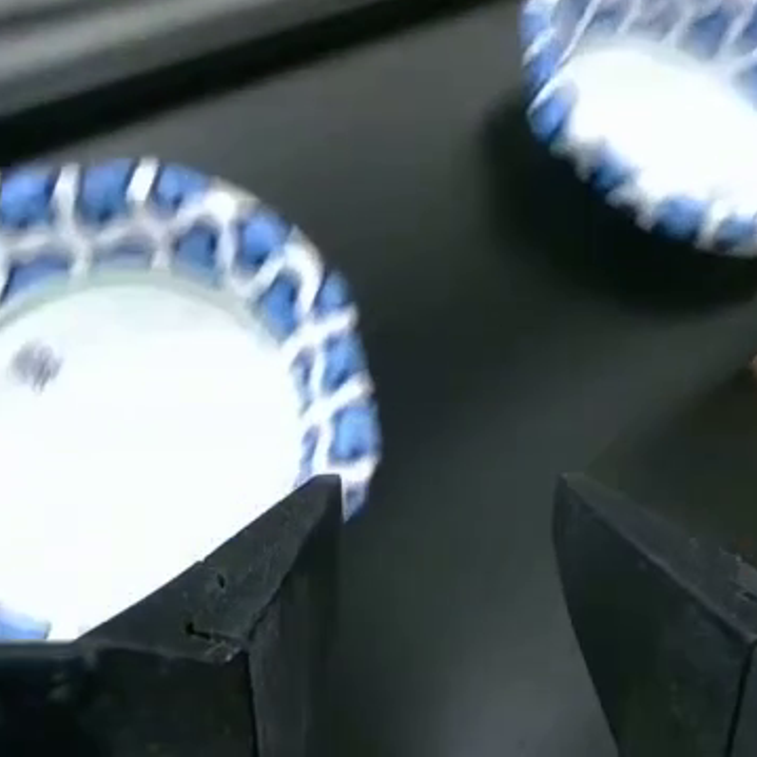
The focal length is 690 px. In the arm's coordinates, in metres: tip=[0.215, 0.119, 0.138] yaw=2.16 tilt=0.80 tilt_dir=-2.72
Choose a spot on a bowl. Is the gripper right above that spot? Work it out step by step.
Bowl: at (722, 112)
Where the gripper would land: (348, 612)
Gap right in the image ≈ 0.198 m
Gap up in the image ≈ 0.260 m
Image right, in the arm's axes = (cos(yaw), sin(yaw)) = (cos(2.16), sin(2.16)) = (-0.556, 0.831)
Image up, in the arm's axes = (-sin(yaw), cos(yaw)) = (-0.831, -0.556)
Move = gap right × image right + gap up × image up = 0.198 × (-0.556, 0.831) + 0.260 × (-0.831, -0.556) = (-0.326, 0.020) m
Target = tip + move = (0.215, 0.119) + (-0.326, 0.020) = (-0.111, 0.139) m
Length of the move = √((-0.326)² + 0.020²) = 0.327 m
Lined up (within 0.02 m)? 0.327 ≥ 0.02, so no
